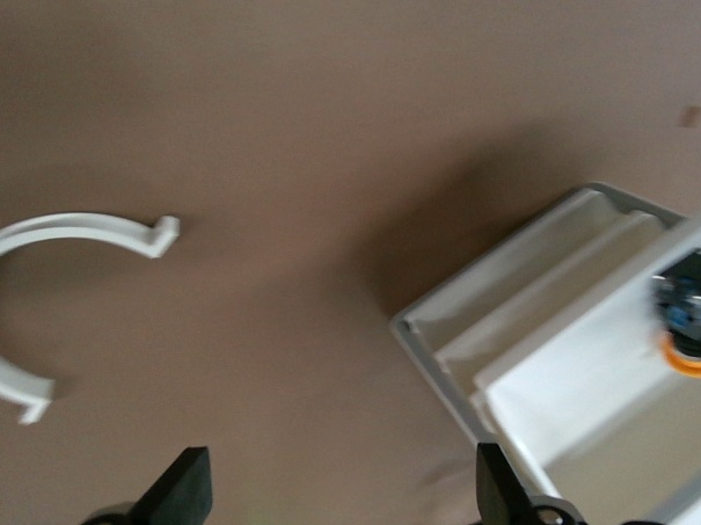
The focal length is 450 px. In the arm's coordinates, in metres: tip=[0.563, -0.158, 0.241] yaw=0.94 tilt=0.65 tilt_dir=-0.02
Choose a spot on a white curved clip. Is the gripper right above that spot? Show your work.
White curved clip: at (24, 388)
Spot straight below the gripper: (233, 201)
Error right in the picture ≈ -0.182 m
Error up in the picture ≈ -0.108 m
Picture right, in the arm's axes = (cos(yaw), sin(yaw)) = (cos(0.94), sin(0.94)) = (0.590, 0.808)
Picture up, in the arm's axes = (-sin(yaw), cos(yaw)) = (-0.808, 0.590)
Move = error right * picture right + error up * picture up = -0.182 * (0.590, 0.808) + (-0.108) * (-0.808, 0.590) = (-0.020, -0.211) m
Goal = tip + move = (0.563, -0.158) + (-0.020, -0.211) = (0.543, -0.369) m
Length of the move = sqrt((-0.020)^2 + (-0.211)^2) = 0.212 m
Lined up (within 0.02 m)? 0.212 >= 0.02, so no
